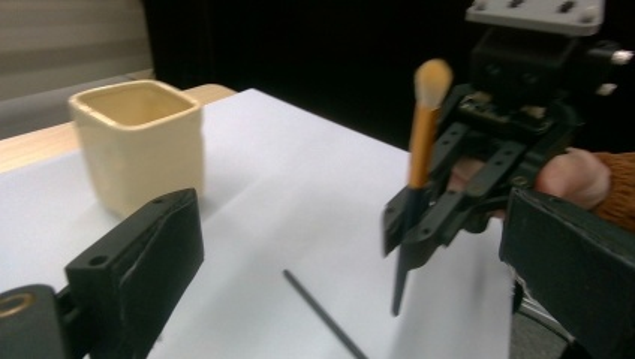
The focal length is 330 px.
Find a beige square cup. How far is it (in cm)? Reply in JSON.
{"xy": [135, 129], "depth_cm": 24.3}
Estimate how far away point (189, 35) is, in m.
1.201
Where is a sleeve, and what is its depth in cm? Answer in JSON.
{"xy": [616, 208], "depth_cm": 22.8}
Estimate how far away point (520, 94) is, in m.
0.171
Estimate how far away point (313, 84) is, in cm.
100.7
